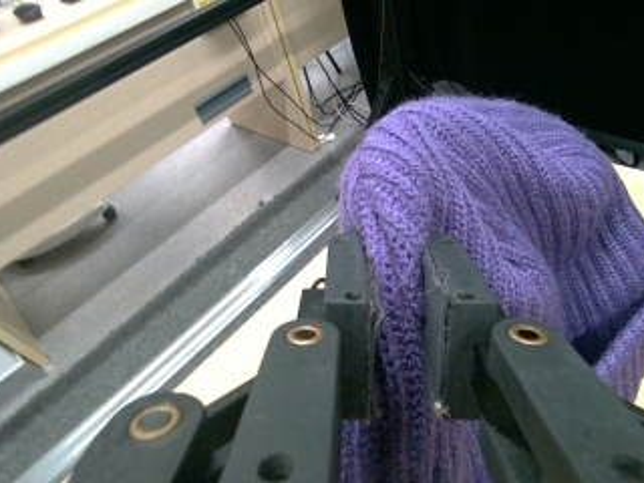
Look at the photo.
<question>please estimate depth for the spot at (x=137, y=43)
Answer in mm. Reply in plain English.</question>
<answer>The spot at (x=137, y=43) lies at roughly 876 mm from the camera.</answer>
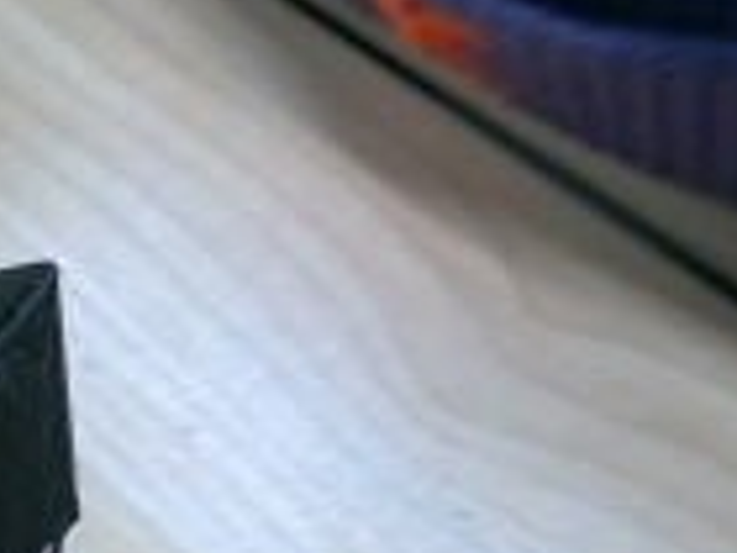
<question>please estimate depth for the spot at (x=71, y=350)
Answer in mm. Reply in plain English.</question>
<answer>The spot at (x=71, y=350) lies at roughly 210 mm from the camera.</answer>
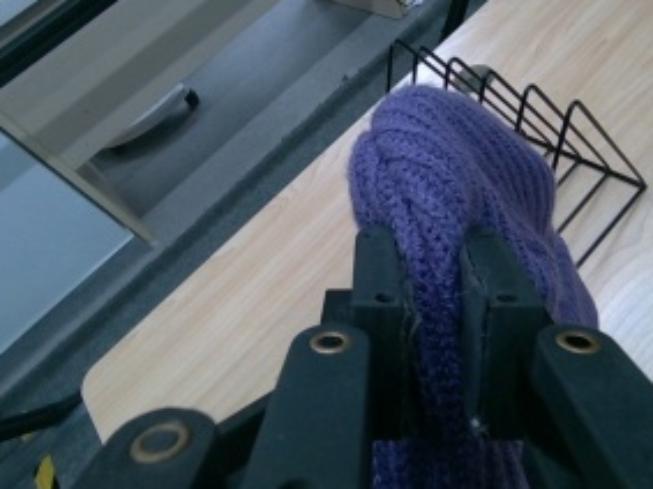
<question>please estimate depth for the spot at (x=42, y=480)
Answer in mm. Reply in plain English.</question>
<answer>The spot at (x=42, y=480) lies at roughly 1288 mm from the camera.</answer>
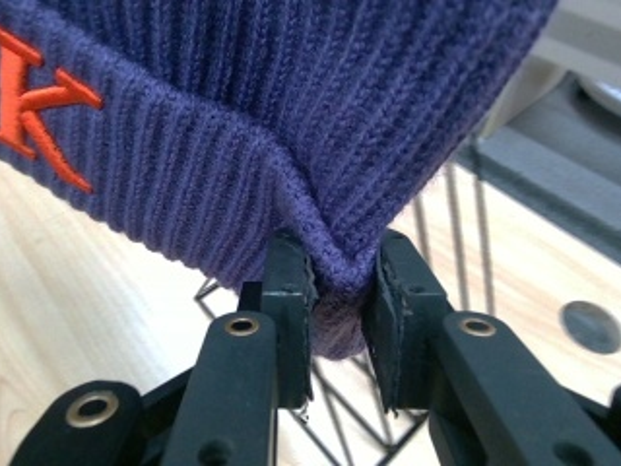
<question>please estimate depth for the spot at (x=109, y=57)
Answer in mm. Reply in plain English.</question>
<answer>The spot at (x=109, y=57) lies at roughly 119 mm from the camera.</answer>
